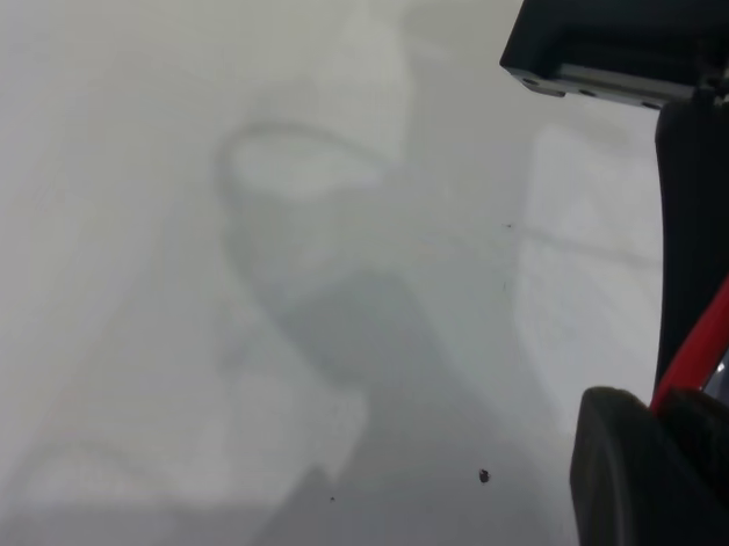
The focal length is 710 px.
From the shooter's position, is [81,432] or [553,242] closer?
[81,432]

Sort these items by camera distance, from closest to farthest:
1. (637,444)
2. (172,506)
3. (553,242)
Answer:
(637,444) < (172,506) < (553,242)

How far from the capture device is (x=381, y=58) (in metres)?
0.330

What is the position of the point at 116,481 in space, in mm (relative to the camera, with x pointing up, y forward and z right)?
(-68, 234, -81)

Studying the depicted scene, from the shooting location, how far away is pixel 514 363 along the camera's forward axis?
0.932 feet

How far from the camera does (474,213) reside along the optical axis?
12.00 inches

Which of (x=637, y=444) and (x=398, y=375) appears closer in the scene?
(x=637, y=444)

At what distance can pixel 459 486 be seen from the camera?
0.854 ft

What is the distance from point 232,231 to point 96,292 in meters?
0.055

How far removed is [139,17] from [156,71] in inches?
1.07

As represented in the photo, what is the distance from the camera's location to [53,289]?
0.827 feet

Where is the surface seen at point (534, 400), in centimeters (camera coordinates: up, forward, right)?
(-5.1, 28.0, 6.7)

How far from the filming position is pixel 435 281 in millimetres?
291

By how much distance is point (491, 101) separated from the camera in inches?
13.02

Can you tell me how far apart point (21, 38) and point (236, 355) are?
0.154m

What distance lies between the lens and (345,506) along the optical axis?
0.821 ft

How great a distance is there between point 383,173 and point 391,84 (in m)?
0.048

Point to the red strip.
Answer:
(699, 348)
